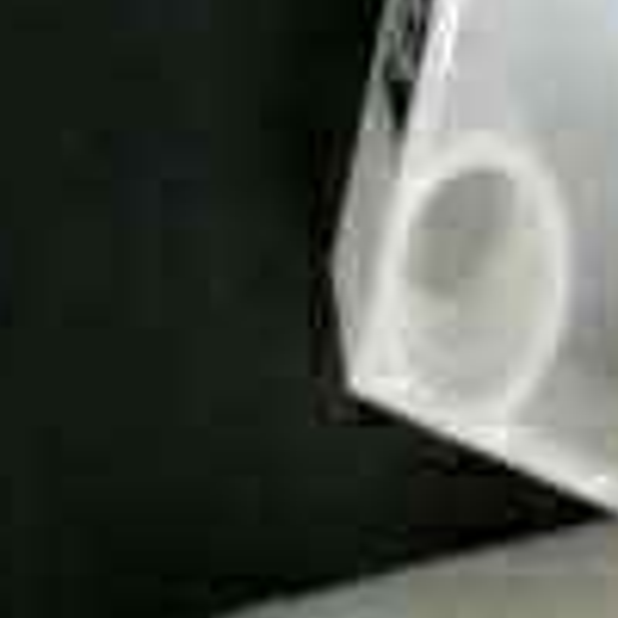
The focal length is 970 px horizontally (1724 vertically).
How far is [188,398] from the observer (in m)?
0.20

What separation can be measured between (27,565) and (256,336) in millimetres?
60

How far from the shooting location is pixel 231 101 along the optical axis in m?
0.19

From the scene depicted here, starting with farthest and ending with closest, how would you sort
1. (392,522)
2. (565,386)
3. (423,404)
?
(392,522) > (565,386) > (423,404)

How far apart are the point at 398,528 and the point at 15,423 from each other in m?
0.08

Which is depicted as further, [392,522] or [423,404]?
[392,522]

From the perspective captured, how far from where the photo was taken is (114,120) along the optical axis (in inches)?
7.40

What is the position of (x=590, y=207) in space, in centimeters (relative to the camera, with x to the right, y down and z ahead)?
(5.5, -1.1, 19.9)

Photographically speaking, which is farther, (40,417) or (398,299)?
(40,417)

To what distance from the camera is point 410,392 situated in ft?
0.57

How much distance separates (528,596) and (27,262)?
0.11m

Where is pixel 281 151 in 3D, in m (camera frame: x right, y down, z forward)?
(-0.006, -0.018, 0.192)

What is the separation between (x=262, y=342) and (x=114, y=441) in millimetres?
34

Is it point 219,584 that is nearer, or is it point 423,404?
point 423,404

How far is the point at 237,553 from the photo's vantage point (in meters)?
0.22

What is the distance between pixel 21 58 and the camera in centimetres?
18.3

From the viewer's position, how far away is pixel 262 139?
191 mm

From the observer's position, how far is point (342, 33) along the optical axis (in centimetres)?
18.7

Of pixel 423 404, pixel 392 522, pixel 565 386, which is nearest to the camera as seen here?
pixel 423 404

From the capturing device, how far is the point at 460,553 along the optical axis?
0.722 ft

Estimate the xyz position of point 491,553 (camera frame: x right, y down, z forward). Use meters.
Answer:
(0.040, 0.030, 0.219)

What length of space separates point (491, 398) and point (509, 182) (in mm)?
22

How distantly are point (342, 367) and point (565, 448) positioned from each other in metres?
0.05
